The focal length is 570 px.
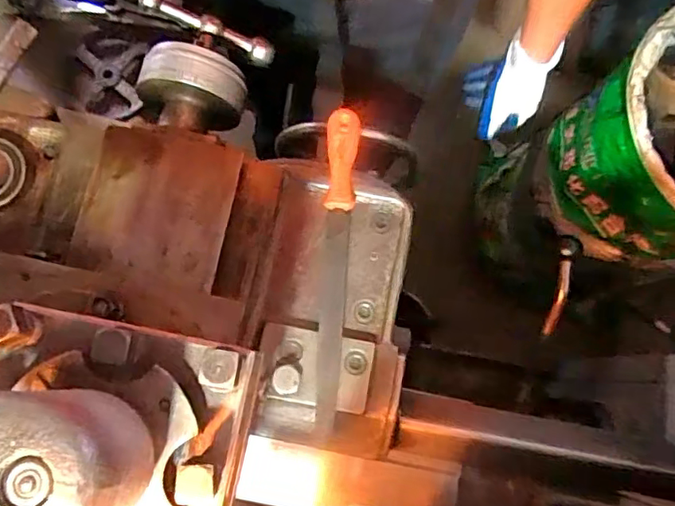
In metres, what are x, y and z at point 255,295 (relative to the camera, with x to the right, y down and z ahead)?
(-0.072, 0.037, 0.497)

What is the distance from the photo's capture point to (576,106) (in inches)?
43.42

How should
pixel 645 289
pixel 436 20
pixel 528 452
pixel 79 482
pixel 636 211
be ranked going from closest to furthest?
1. pixel 79 482
2. pixel 528 452
3. pixel 436 20
4. pixel 636 211
5. pixel 645 289

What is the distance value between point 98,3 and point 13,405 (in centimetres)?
159.7

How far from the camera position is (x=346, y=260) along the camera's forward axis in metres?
0.52

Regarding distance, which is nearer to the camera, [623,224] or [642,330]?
[623,224]

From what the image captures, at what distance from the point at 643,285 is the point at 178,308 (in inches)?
44.26

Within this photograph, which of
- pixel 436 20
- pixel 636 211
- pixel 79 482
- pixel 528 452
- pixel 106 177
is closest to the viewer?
pixel 79 482

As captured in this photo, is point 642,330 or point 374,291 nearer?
point 374,291

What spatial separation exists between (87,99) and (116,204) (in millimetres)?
1188

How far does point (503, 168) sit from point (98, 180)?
1.14 m

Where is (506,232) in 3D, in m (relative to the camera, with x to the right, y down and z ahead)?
(0.374, -0.045, 1.270)

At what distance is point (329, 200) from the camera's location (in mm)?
512

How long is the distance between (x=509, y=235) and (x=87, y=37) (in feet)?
3.95

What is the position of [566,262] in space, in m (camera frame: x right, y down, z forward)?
(0.282, 0.012, 0.710)

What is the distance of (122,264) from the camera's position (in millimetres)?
471

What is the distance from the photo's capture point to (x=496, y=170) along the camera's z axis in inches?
57.61

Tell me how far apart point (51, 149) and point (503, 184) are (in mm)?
1097

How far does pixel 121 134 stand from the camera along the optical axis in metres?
0.50

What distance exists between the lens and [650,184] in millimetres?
888

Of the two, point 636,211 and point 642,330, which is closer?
point 636,211

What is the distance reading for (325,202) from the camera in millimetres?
513

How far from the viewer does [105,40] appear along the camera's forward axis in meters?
1.52
